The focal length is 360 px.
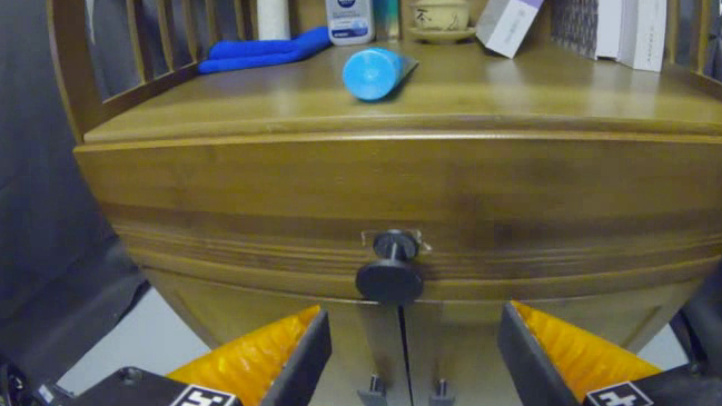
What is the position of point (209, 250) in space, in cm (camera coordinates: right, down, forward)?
(-11.5, 4.3, 25.3)

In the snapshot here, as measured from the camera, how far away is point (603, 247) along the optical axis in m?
0.185

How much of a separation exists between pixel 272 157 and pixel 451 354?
24.0cm

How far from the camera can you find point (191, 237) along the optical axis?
0.249 meters

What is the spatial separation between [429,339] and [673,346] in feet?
2.205

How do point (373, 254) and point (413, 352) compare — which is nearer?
point (373, 254)

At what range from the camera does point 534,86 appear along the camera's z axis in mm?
202

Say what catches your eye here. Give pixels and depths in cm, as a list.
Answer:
- saucer (441,37): 37.2 cm
- wooden cabinet (422,189): 18.4 cm
- folded blue cloth (263,51): 36.5 cm
- countertop (583,95): 18.2 cm
- blue tube (374,72): 18.5 cm

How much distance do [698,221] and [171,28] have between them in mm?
533

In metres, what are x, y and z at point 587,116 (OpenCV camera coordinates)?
(0.115, -0.050, 0.152)

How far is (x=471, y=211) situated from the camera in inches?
7.34

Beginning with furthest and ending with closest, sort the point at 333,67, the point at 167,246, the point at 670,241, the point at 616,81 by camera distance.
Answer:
the point at 333,67
the point at 167,246
the point at 616,81
the point at 670,241

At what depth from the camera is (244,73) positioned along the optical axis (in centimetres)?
34.2

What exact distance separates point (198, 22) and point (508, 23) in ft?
1.196

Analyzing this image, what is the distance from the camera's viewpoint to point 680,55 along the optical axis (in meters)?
0.203

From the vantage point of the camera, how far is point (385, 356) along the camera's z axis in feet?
1.001

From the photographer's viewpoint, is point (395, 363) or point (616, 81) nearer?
point (616, 81)

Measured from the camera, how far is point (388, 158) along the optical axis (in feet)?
0.582
